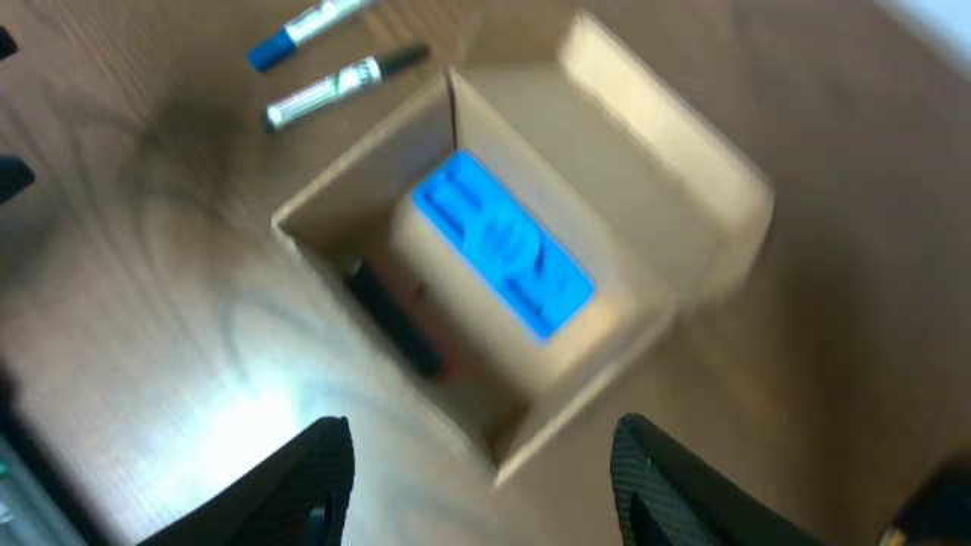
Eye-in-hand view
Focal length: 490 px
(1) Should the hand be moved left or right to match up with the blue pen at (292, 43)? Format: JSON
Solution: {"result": "left"}
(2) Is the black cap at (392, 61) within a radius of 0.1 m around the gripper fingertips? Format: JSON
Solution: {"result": false}
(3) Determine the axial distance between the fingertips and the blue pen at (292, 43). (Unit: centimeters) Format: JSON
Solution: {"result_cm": 36}
